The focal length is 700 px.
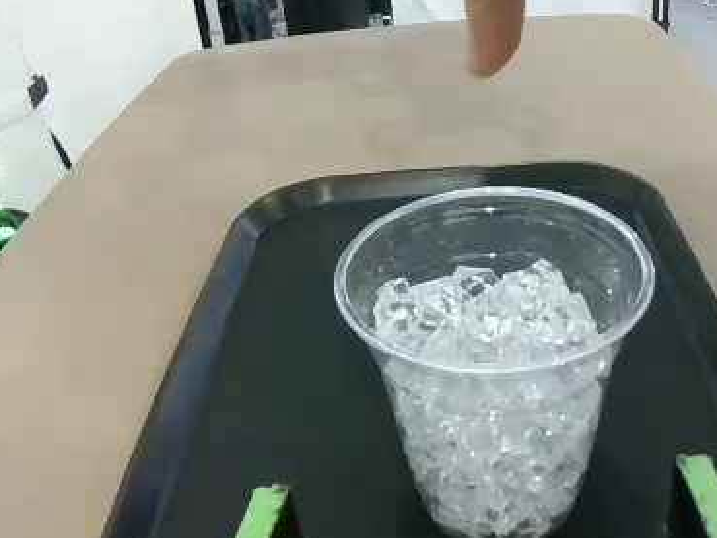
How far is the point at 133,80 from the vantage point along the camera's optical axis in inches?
66.11

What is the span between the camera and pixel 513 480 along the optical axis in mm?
205

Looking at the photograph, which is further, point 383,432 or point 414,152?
point 414,152

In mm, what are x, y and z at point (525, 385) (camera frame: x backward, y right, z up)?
(-179, 44, -31)

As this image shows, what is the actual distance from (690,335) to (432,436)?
0.177m

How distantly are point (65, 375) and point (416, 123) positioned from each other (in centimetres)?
33.8

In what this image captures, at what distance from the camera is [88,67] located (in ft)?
5.421

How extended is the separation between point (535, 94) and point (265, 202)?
0.279 meters

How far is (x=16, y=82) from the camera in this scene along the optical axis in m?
0.661

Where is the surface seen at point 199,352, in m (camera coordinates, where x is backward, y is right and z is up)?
(-0.342, -0.080, -0.042)

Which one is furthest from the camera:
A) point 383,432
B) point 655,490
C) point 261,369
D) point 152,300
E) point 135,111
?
point 135,111

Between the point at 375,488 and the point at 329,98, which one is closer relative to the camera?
the point at 375,488

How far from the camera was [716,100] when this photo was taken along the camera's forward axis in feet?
1.788

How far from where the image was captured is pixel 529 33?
0.731 m

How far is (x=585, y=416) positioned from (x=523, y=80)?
47.0cm

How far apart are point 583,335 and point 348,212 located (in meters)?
0.268

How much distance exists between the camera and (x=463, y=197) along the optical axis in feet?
0.760

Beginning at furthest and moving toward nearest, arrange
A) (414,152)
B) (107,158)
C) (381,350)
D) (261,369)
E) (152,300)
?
(107,158)
(414,152)
(152,300)
(261,369)
(381,350)

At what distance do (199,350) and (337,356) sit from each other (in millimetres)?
70

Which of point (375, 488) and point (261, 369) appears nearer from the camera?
point (375, 488)

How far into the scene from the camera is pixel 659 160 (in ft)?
1.510

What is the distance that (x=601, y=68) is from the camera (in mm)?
624

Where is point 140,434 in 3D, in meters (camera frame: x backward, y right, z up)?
(-0.287, -0.095, -0.071)
